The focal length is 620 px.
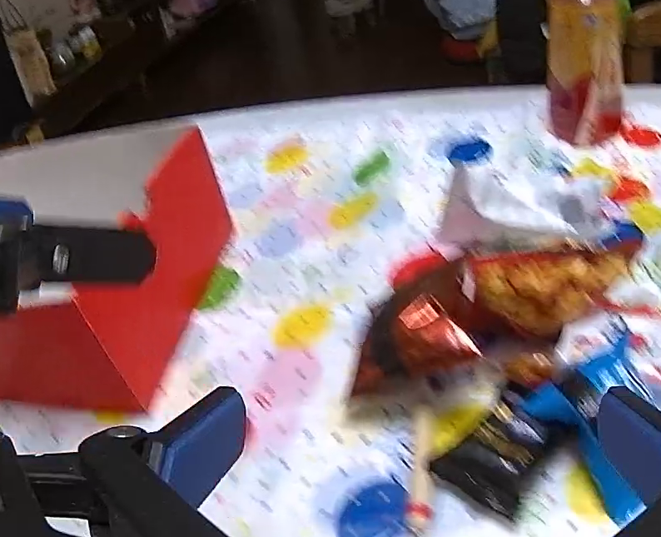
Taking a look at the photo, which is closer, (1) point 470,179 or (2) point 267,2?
(1) point 470,179

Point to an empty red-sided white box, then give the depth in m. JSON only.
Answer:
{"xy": [138, 315], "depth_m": 0.394}

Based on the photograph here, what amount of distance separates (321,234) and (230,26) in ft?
12.152

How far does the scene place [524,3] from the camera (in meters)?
1.709

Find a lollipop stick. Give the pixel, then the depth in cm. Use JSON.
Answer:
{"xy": [421, 479], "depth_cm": 30.6}

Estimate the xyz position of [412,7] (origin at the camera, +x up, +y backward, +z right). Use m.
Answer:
(1.457, -3.261, 0.429)

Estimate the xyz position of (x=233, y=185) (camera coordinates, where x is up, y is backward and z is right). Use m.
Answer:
(0.081, -0.610, -0.097)

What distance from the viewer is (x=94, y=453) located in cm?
8.5

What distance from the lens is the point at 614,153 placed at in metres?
0.507

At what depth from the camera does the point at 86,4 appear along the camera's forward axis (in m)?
2.970

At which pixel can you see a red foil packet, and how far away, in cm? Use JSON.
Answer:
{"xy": [421, 336], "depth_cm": 32.3}

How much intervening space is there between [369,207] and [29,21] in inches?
113.27

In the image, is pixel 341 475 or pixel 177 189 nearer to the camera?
pixel 341 475

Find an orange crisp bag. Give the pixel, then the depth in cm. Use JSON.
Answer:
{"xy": [534, 285], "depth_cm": 31.6}

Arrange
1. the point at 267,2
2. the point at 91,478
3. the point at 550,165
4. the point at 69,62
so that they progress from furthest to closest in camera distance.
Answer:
the point at 267,2, the point at 69,62, the point at 550,165, the point at 91,478

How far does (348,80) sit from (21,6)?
1.675 m

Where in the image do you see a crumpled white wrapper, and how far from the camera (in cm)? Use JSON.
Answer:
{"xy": [513, 199], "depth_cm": 43.0}

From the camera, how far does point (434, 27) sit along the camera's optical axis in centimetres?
291.9

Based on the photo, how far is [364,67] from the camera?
271.3 cm

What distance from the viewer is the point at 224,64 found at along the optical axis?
3.217 m

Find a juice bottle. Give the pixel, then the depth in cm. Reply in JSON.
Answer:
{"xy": [583, 52], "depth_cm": 47.2}

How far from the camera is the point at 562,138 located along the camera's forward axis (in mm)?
537

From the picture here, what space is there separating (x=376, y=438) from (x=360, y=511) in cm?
4.8
